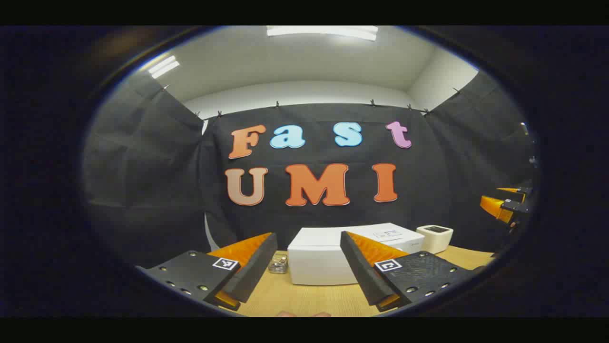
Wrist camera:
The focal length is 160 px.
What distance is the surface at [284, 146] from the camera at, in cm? 101.7 cm.
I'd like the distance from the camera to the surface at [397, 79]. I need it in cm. 150.5 cm.
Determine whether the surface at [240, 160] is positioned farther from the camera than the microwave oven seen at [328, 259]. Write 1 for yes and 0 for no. 1
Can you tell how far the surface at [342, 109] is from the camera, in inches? 40.2 in.
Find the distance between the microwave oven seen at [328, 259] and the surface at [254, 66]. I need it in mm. 2191 mm.
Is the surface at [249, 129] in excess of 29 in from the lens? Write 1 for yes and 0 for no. 1
